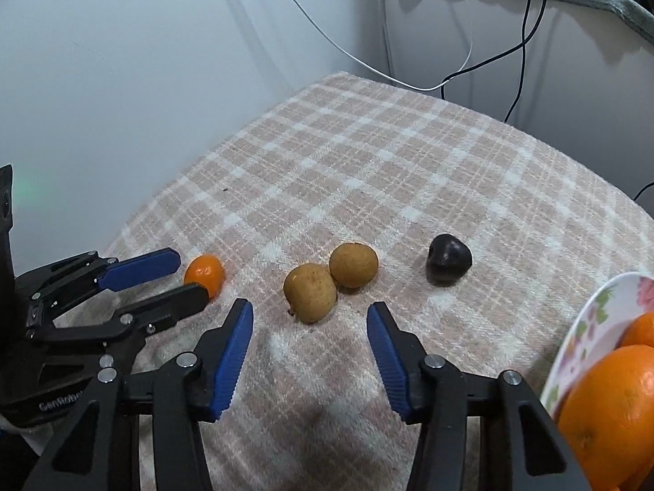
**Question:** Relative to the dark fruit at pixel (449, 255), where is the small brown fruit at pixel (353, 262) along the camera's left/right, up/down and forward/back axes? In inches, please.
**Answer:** 1.9 left; 0.1 down; 0.4 forward

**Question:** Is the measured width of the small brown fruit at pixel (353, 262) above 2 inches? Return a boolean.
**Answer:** False

